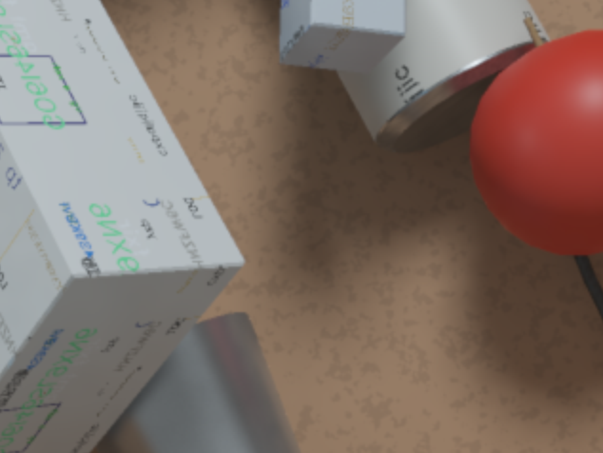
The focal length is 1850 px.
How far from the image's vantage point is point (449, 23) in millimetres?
600

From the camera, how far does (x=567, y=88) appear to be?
0.56 metres

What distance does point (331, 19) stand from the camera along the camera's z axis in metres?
0.56

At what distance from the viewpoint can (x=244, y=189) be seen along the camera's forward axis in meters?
0.66

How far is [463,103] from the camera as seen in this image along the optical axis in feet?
2.03
